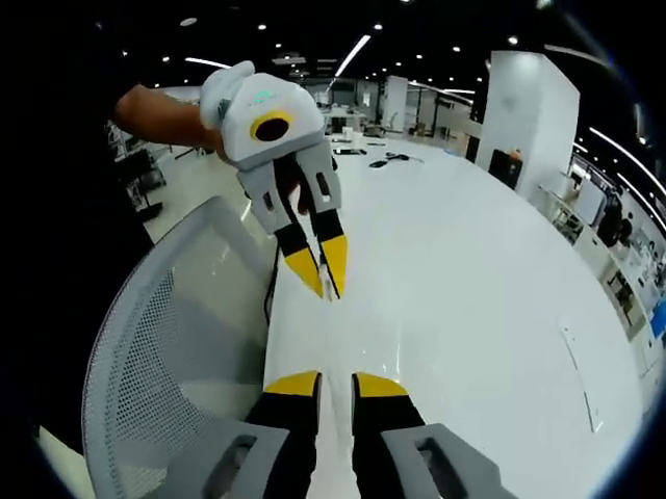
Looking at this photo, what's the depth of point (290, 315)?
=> 310 millimetres
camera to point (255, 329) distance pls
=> 289 millimetres
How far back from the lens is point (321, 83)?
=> 4482 millimetres
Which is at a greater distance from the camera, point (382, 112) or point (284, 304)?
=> point (382, 112)
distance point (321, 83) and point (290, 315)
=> 6643 millimetres
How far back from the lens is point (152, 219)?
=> 2142 millimetres
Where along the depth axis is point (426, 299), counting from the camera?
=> 341 millimetres
